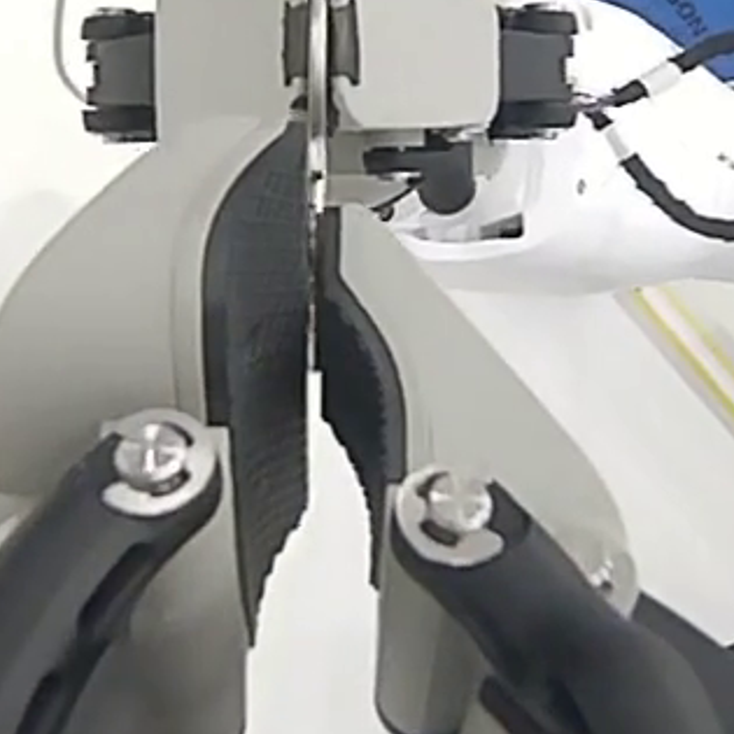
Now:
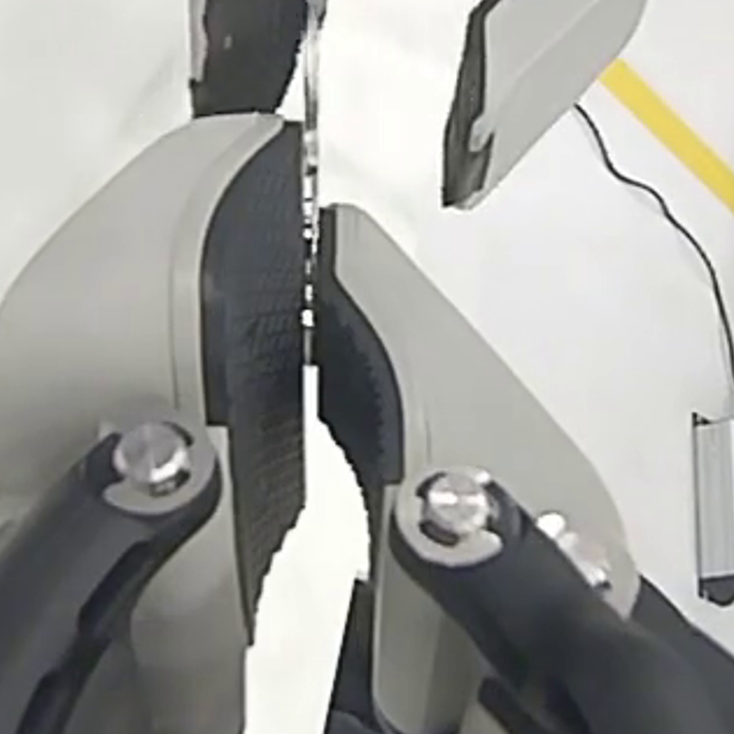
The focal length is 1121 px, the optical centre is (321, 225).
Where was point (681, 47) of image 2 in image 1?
hidden
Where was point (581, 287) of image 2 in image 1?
hidden
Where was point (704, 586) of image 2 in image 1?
out of view
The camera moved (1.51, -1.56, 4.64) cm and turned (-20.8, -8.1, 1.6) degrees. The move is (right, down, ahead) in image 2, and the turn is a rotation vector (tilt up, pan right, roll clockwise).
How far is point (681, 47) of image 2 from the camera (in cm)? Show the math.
In image 1: hidden, so can't triangulate
Depth by eye ≈ 225.5 cm
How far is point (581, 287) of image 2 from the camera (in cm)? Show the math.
In image 1: hidden, so can't triangulate
Depth by eye ≈ 173.7 cm
